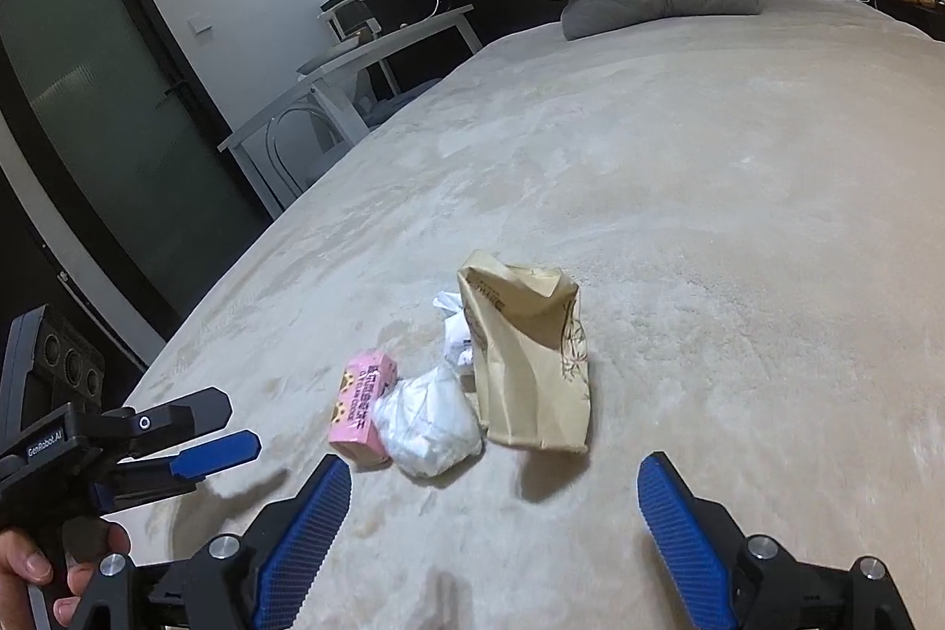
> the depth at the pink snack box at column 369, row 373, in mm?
about 251 mm
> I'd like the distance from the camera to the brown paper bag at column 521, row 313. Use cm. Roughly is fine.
about 18 cm
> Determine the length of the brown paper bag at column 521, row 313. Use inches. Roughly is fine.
about 3 in
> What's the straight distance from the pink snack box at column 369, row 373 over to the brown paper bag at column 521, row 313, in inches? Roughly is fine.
about 4 in
